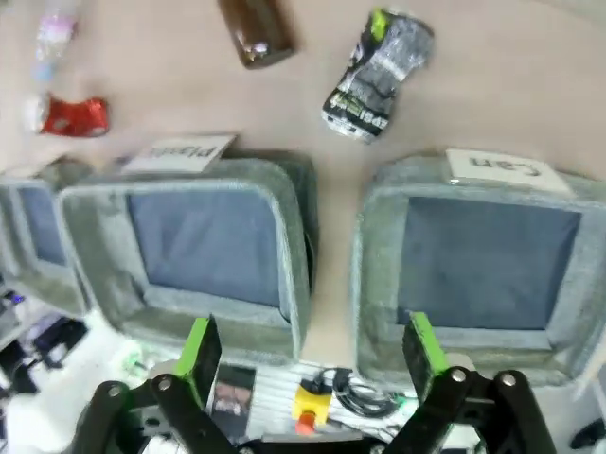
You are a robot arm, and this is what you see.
Quick one: depth of pixel 563,422 in mm? Number only.
1251
What's the depth of pixel 391,242 in this frame in mm? Number only.
350
Not the pixel distance, the real one: how far is the red can @ 71,115 from the dark can @ 378,77 in mm? Number only.
352
